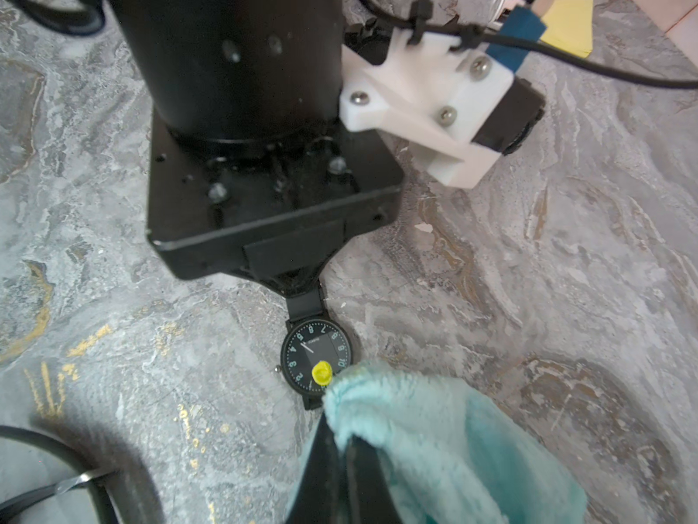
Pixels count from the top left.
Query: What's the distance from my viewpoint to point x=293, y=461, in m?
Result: 0.156m.
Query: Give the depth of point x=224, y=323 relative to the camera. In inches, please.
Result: 6.8in.
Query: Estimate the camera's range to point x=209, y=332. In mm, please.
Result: 170mm.
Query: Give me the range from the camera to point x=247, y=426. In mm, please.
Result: 158mm.
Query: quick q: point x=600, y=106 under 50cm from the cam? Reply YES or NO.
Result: YES.
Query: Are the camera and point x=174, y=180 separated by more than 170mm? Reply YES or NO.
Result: NO.
